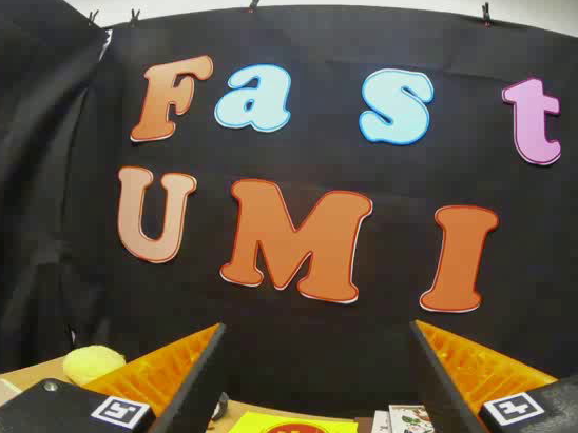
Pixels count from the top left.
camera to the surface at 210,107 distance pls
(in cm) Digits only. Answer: 97.3
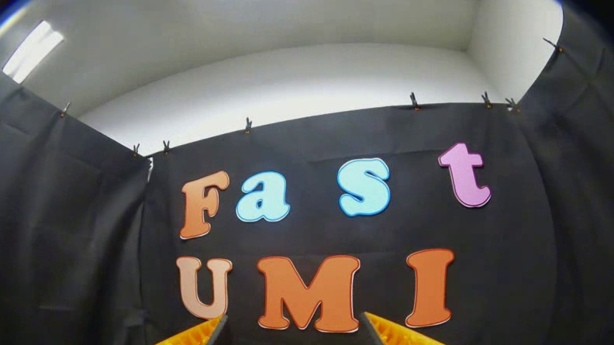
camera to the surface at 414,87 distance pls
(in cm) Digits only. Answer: 151.1
